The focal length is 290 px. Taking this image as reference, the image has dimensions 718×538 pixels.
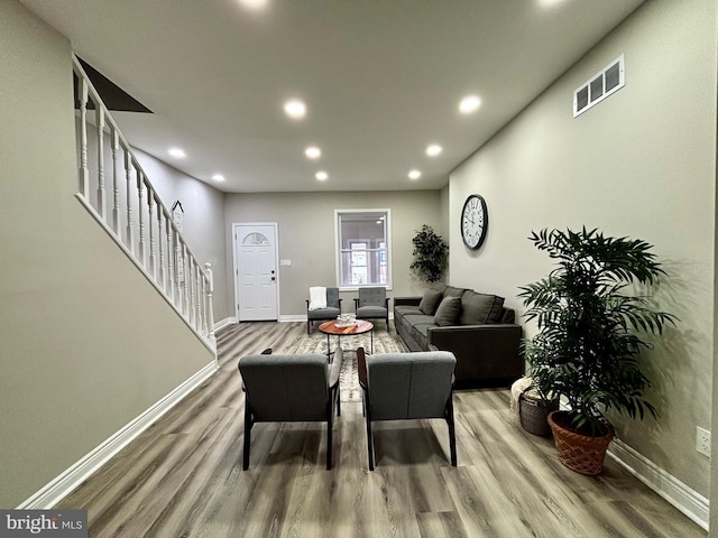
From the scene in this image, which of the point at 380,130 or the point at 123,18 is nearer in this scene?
the point at 123,18

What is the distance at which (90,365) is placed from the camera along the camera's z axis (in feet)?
6.28

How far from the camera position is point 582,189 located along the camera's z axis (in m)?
2.19

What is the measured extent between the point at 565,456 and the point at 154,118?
4.47 metres

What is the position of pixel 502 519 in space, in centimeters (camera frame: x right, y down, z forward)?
(73, 128, 149)

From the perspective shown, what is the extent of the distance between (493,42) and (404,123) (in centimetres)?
123

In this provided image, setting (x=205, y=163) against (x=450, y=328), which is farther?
(x=205, y=163)

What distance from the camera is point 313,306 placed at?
559cm

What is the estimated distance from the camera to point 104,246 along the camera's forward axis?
6.88 ft

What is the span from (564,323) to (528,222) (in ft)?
4.56

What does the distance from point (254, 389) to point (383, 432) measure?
1088mm

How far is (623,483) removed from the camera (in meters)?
1.70

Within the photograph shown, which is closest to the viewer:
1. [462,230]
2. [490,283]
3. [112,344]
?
[112,344]

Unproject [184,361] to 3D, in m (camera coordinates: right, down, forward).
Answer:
(-1.79, 0.95, 2.99)

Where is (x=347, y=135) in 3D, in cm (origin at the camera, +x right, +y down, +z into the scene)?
(-14, -155, 337)

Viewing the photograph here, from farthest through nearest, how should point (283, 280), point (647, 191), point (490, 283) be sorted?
point (283, 280) → point (490, 283) → point (647, 191)

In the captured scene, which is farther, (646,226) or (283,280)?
(283,280)

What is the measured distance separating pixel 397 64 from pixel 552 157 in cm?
153

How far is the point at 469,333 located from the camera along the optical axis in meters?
2.86

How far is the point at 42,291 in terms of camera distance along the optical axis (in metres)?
1.64

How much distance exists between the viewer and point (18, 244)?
1.53 meters

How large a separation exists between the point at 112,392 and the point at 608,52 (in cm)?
414

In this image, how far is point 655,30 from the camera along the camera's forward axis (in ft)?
5.37
